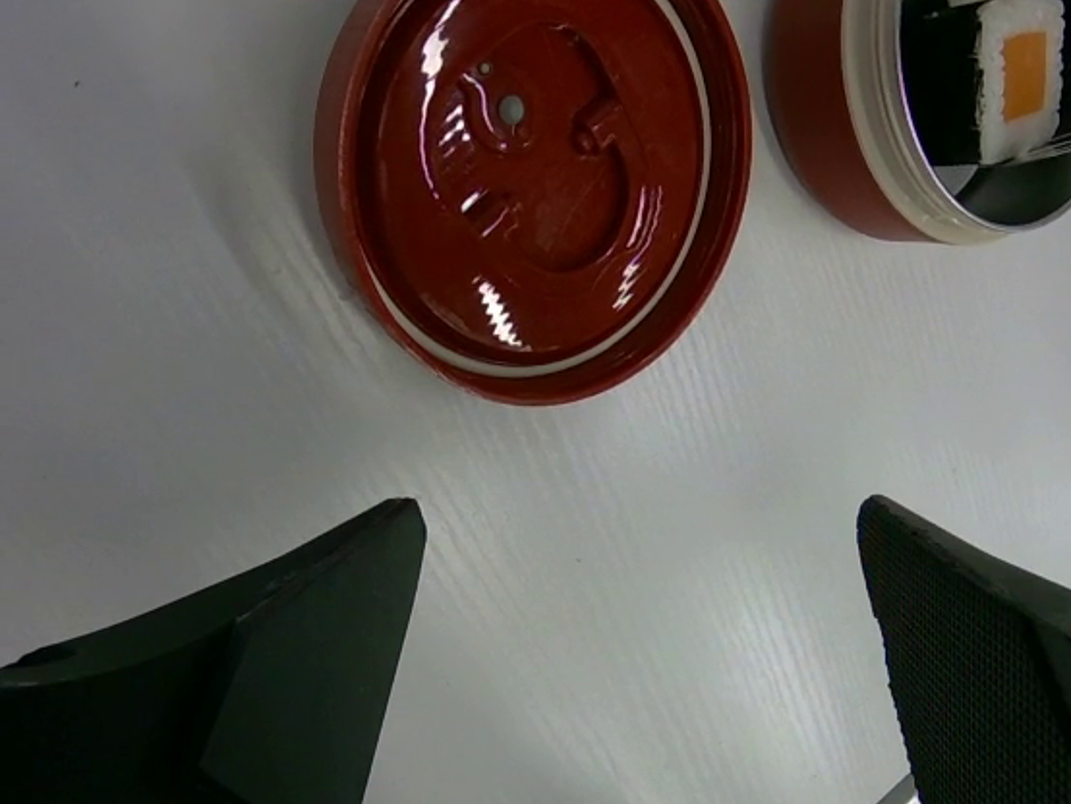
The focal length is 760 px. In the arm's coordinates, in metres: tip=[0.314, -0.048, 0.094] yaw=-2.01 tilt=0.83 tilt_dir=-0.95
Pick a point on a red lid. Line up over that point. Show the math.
Red lid: pixel (534, 118)
Where the gripper would land: (509, 446)
Gap right in the picture ~ 0.002 m
Gap up in the picture ~ 0.086 m
Picture right, in the arm's axes = (cos(yaw), sin(yaw)) = (cos(-2.01), sin(-2.01)) = (-0.425, -0.905)
Picture up, in the arm's axes = (-sin(yaw), cos(yaw)) = (0.905, -0.425)
Move = gap right * picture right + gap up * picture up = 0.002 * (-0.425, -0.905) + 0.086 * (0.905, -0.425) = (0.077, -0.038) m
Target = tip + move = (0.314, -0.048) + (0.077, -0.038) = (0.391, -0.086) m
Distance to move = sqrt(0.077**2 + (-0.038)**2) = 0.086 m
Already lined up (within 0.02 m)? 0.086 >= 0.02, so no
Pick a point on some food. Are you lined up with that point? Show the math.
Food: pixel (981, 41)
Where the gripper would land: (509, 446)
Gap right in the picture ~ 0.116 m
Gap up in the picture ~ 0.110 m
Picture right, in the arm's axes = (cos(yaw), sin(yaw)) = (cos(-2.01), sin(-2.01)) = (-0.425, -0.905)
Picture up, in the arm's axes = (-sin(yaw), cos(yaw)) = (0.905, -0.425)
Move = gap right * picture right + gap up * picture up = 0.116 * (-0.425, -0.905) + 0.110 * (0.905, -0.425) = (0.050, -0.152) m
Target = tip + move = (0.314, -0.048) + (0.050, -0.152) = (0.364, -0.200) m
Distance to move = sqrt(0.050**2 + (-0.152)**2) = 0.160 m
Lined up (within 0.02 m)? 0.160 >= 0.02, so no
